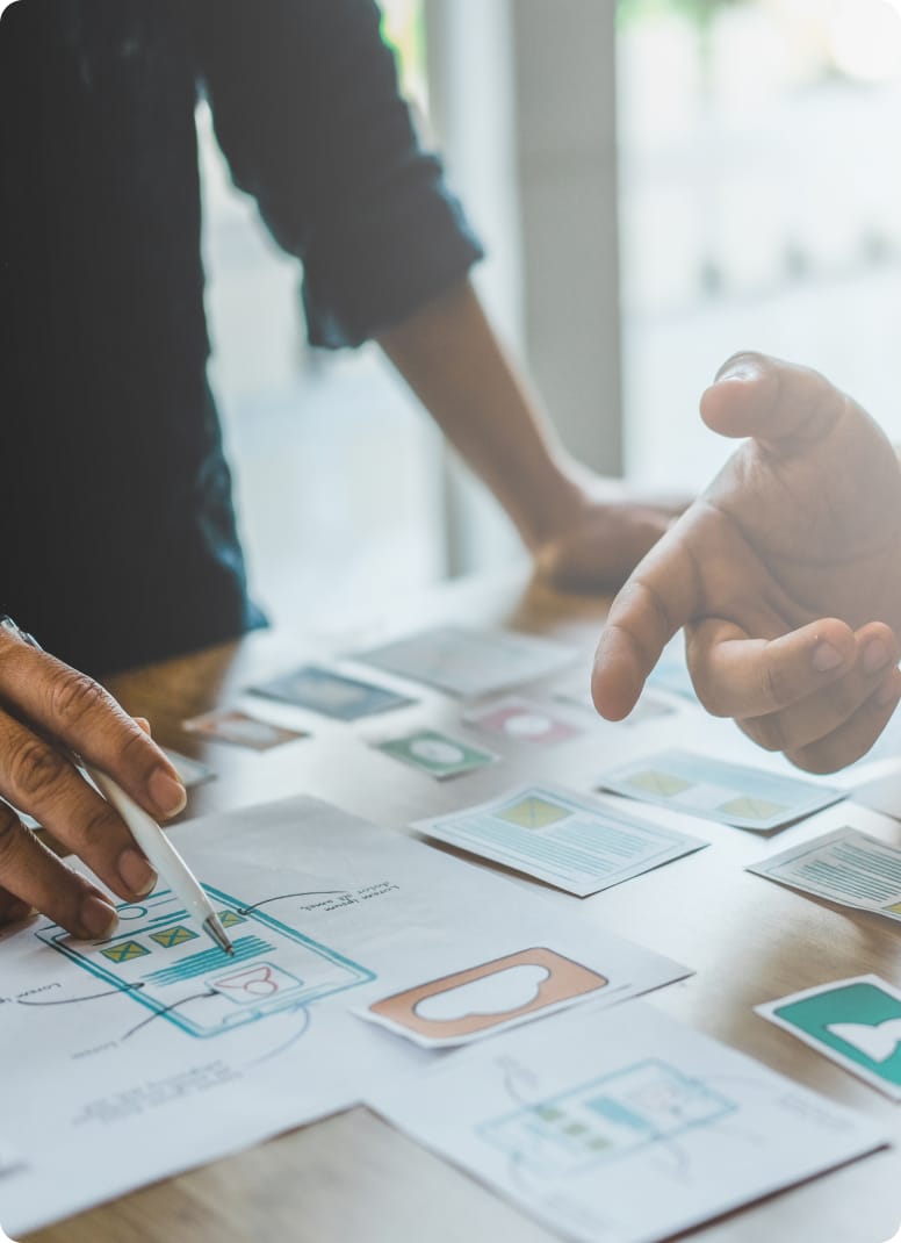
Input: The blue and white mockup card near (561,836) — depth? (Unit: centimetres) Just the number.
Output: 96.4
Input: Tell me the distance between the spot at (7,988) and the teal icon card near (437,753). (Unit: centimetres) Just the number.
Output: 29.1
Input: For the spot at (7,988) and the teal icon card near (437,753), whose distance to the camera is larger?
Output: teal icon card near (437,753)
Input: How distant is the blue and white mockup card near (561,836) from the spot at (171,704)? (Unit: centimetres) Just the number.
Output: 30.0
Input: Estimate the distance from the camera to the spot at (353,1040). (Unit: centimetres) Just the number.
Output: 80.5
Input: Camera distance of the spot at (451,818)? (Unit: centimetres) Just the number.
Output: 99.2
